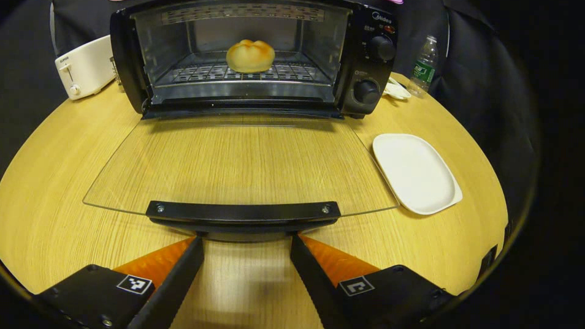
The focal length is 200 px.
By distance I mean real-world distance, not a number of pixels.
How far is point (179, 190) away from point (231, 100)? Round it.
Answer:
~13 centimeters
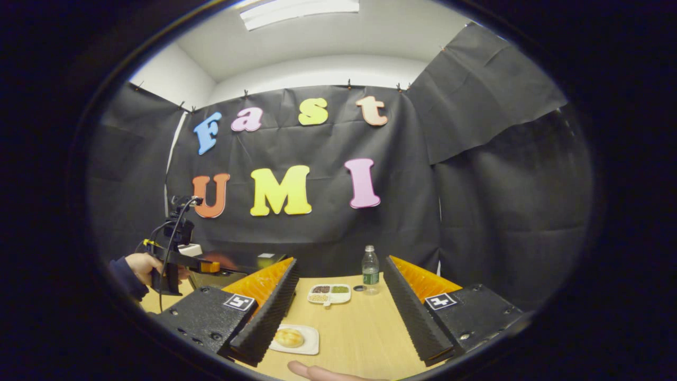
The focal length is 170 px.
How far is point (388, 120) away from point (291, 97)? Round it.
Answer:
~73 centimeters
